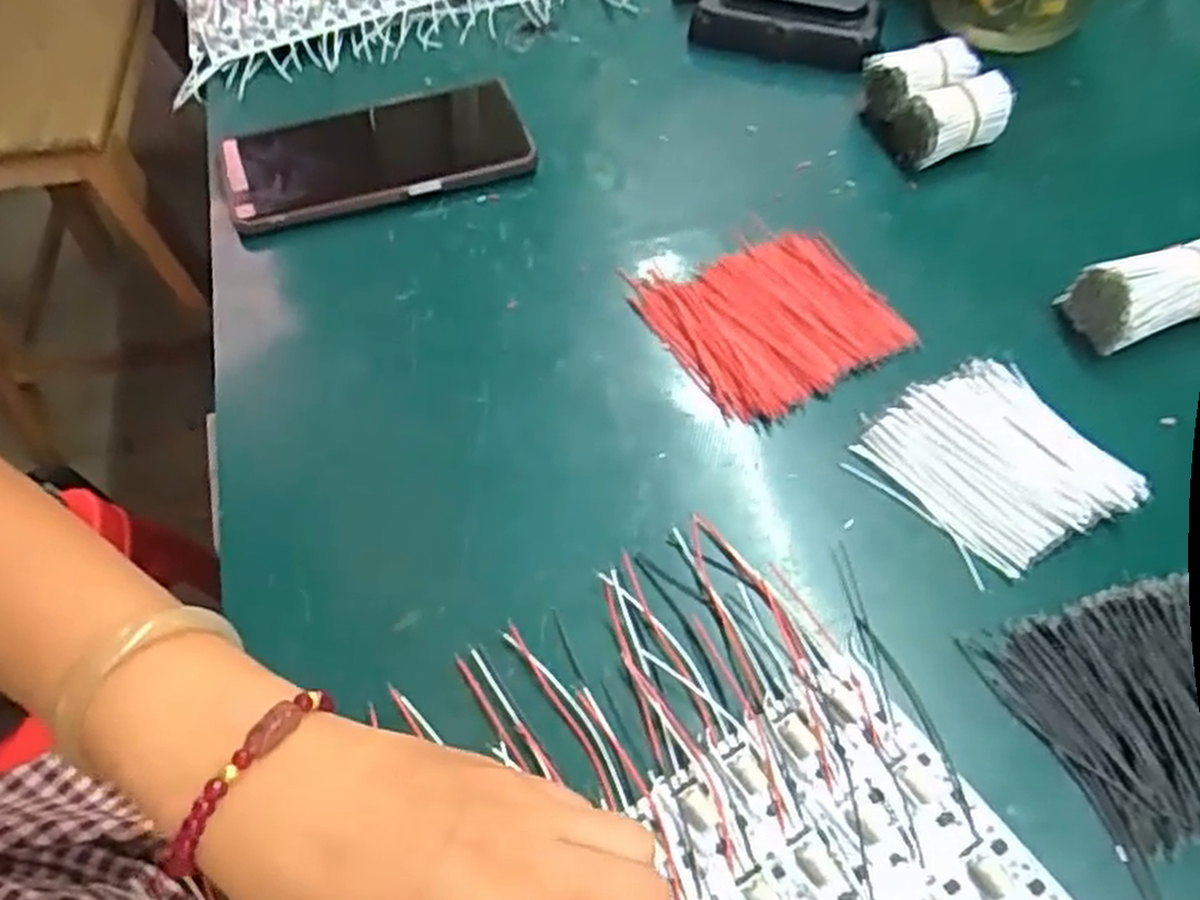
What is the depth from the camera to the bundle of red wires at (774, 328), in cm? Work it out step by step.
Edge pixels: (631, 283), (917, 343)
Physical span parallel to the image plane ≈ 13.9 cm
Span in the image = √((917 − 631)² + (343 − 283)²) = 292 px
Focal length ≈ 860 px
Depth = focal length × physical span / span in the image = 860 × 13.9 / 292 = 40.9 cm
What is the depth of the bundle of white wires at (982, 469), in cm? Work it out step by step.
Edge pixels: (910, 386), (1079, 535)
Physical span parallel to the image plane ≈ 9.4 cm
Span in the image = √((1079 − 910)² + (535 − 386)²) = 225 px
Depth = focal length × physical span / span in the image = 860 × 9.4 / 225 = 35.9 cm
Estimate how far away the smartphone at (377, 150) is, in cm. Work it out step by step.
Edge pixels: (222, 192), (525, 125)
Physical span parallel to the image plane ≈ 16.8 cm
Span in the image = √((525 − 222)² + (192 − 125)²) = 310 px
Depth = focal length × physical span / span in the image = 860 × 16.8 / 310 = 46.6 cm
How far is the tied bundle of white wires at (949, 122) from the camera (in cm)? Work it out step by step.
Edge pixels: (887, 145), (1014, 94)
Physical span parallel to the image plane ≈ 7.2 cm
Span in the image = √((1014 − 887)² + (145 − 94)²) = 137 px
Depth = focal length × physical span / span in the image = 860 × 7.2 / 137 = 45.2 cm
